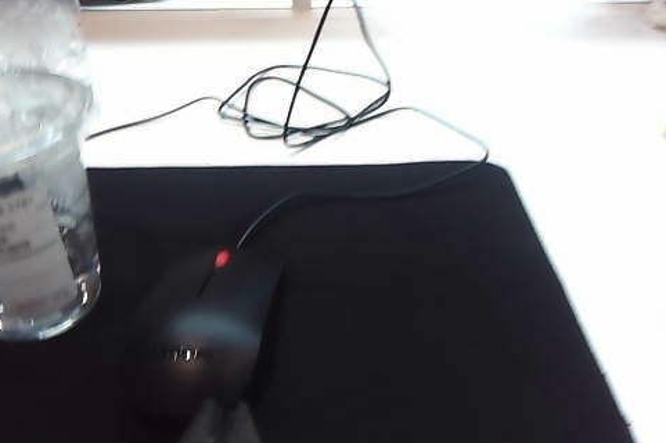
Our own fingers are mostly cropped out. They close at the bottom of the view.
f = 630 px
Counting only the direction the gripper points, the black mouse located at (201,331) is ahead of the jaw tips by 12.8 cm.
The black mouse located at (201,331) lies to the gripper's left.
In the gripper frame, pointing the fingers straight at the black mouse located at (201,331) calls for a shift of 3.0 cm to the left and 10.7 cm down.
